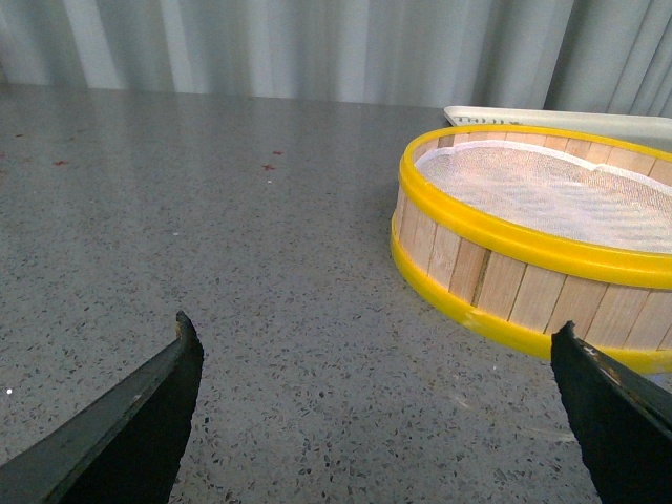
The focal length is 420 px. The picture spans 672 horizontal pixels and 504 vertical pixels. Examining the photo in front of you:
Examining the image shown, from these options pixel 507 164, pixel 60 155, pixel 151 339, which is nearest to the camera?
pixel 151 339

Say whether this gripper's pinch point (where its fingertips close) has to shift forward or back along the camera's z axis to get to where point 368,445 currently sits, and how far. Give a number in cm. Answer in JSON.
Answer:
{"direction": "forward", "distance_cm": 7.0}

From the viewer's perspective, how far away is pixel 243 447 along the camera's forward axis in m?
0.168

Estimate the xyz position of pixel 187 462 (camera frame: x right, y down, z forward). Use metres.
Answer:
(-0.058, 0.080, 0.162)

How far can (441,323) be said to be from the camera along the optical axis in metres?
0.239

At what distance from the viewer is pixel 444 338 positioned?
0.751 ft

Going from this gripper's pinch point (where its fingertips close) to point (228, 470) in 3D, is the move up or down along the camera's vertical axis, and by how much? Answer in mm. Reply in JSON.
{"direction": "down", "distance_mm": 60}

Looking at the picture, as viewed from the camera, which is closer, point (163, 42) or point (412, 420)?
point (412, 420)

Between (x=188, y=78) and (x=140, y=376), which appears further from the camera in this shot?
(x=188, y=78)

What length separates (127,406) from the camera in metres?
0.072

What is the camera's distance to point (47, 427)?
172mm

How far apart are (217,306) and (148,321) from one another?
3.8cm

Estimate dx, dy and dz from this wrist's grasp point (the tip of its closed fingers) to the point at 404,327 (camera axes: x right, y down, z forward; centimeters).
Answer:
(3.0, 1.7, 13.4)

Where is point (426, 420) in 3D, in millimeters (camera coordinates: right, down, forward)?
(40, 71, 183)

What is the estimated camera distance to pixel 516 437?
17.8 centimetres

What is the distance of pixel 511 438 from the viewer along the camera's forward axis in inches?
6.98

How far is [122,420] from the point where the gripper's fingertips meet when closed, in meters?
0.055

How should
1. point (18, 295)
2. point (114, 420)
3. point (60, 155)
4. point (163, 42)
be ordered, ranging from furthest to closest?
point (163, 42)
point (60, 155)
point (18, 295)
point (114, 420)

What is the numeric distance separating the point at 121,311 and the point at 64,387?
0.054 m

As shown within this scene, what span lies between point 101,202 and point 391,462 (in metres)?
0.316

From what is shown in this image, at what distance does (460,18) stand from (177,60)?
463 millimetres

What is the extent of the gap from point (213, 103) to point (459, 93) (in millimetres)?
411

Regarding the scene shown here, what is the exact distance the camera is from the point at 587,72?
670 mm

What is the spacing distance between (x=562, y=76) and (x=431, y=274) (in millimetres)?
643

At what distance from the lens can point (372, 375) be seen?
0.204 meters

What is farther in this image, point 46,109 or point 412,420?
point 46,109

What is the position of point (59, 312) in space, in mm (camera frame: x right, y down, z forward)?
(-154, 30, 231)
